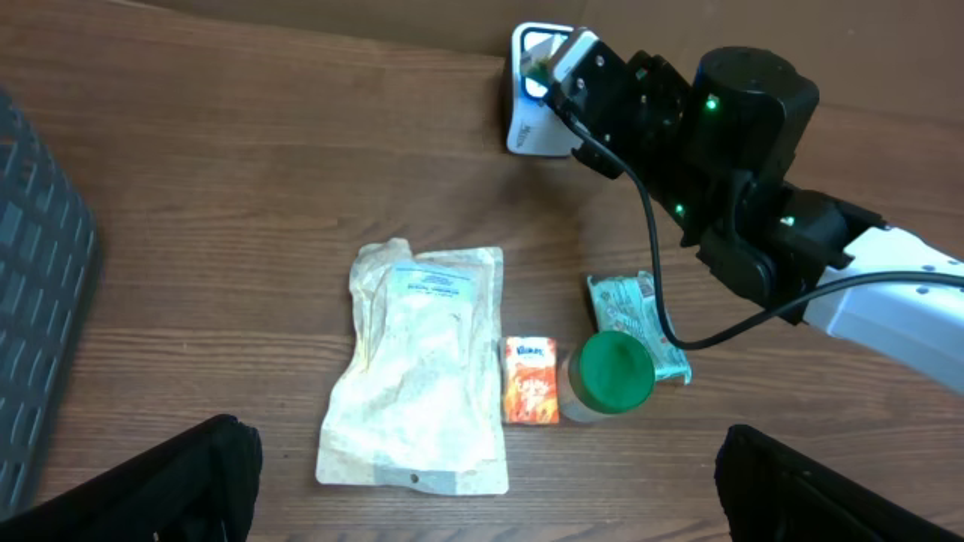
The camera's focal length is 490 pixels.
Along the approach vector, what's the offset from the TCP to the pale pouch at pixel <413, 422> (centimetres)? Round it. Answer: 24 cm.
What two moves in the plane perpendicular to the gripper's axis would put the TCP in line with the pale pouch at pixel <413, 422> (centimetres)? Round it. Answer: 6 cm to the left / 22 cm down.
